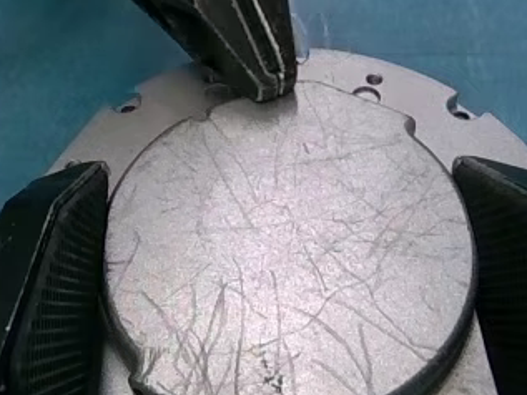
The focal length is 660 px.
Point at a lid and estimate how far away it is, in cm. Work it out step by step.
Pixel: (291, 251)
Endpoints: (114, 323), (465, 216)
Span in the image = √((465 − 114)² + (323 − 216)²) = 367 px
True span ≈ 5.0 cm
Distance from the camera = focal length × true span ÷ span in the image = 660 × 5.0 ÷ 367 = 9.0 cm
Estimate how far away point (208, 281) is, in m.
0.087
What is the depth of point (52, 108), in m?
0.183
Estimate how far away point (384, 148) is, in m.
0.101
